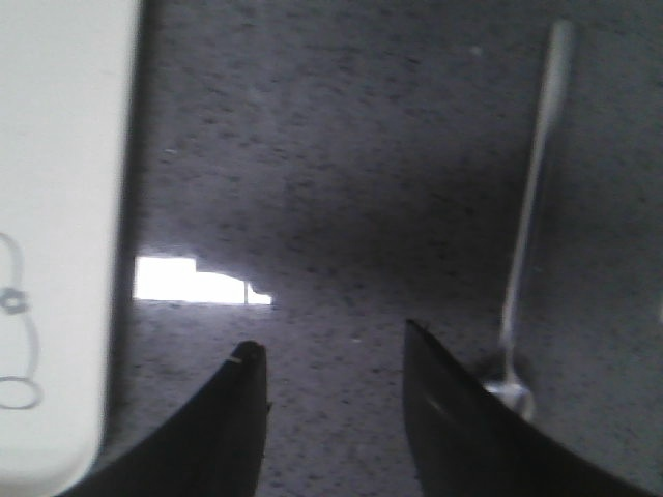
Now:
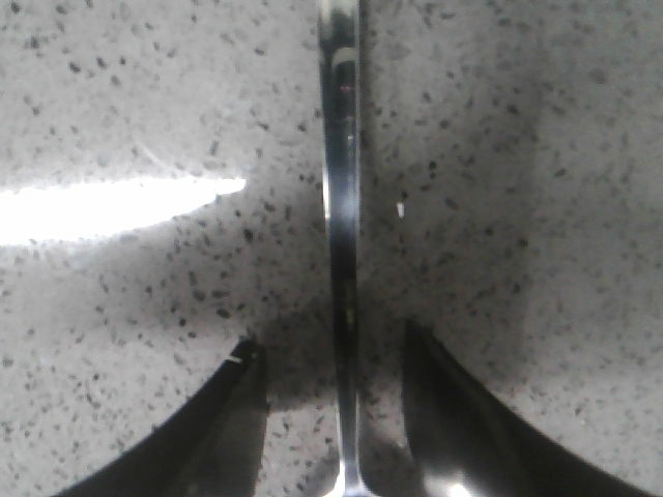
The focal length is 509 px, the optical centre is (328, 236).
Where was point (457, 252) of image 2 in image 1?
[580, 236]
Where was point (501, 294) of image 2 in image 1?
[602, 266]
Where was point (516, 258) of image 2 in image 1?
[612, 245]
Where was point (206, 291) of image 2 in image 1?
[436, 240]
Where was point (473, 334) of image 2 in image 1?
[583, 290]
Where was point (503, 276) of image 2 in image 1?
[604, 255]
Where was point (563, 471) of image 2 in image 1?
on the gripper
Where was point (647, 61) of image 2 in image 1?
out of view
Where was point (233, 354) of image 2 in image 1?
on the gripper
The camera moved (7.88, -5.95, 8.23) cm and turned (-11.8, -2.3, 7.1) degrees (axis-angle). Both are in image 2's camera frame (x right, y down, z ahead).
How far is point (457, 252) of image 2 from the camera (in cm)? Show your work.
Same point in image 1: (580, 236)
Lens distortion: small
Without the rotation = (580, 236) rotated by (11.8, 2.3, -7.1) degrees = (605, 94)
Parallax in y = 94 − 252 = -158 px
Pixels from centre = 94 − 236 = -142 px
Depth = (focal length × move down − pixels from centre × move ahead) ÷ parallax = (509 × (-5.95) − (-142) × 8.23) ÷ (-158) = (-3028.55 − (-1168.66)) ÷ (-158) = -1859.89 ÷ (-158) = 11.8 cm
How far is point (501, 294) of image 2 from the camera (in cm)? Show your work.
Same point in image 1: (602, 266)
Lens distortion: small
Without the rotation = (602, 266) rotated by (11.8, 2.3, -7.1) degrees = (629, 123)
Parallax in y = 123 − 294 = -171 px
Pixels from centre = 123 − 236 = -113 px
Depth = (focal length × move down − pixels from centre × move ahead) ÷ parallax = (509 × (-5.95) − (-113) × 8.23) ÷ (-171) = (-3028.55 − (-929.99)) ÷ (-171) = -2098.56 ÷ (-171) = 12.3 cm
